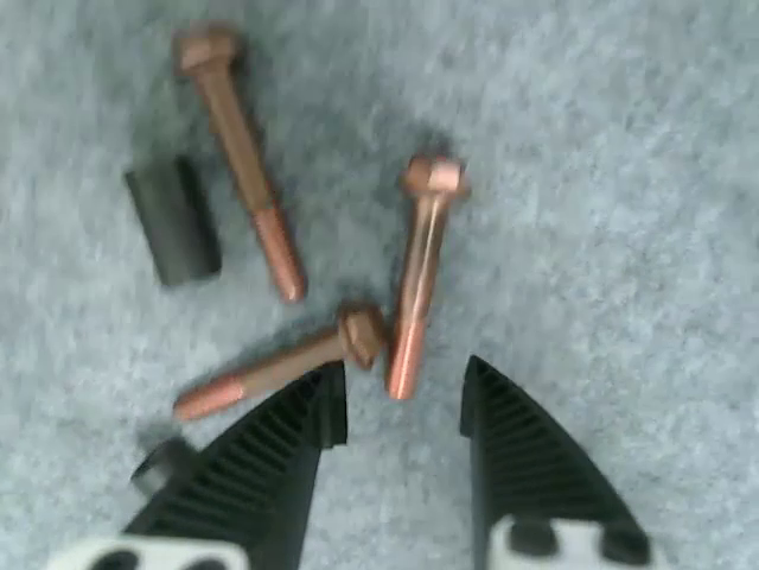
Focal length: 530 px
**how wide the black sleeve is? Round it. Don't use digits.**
Two centimetres

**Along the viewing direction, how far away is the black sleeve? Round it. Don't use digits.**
Fourteen centimetres

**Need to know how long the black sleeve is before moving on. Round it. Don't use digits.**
Three centimetres

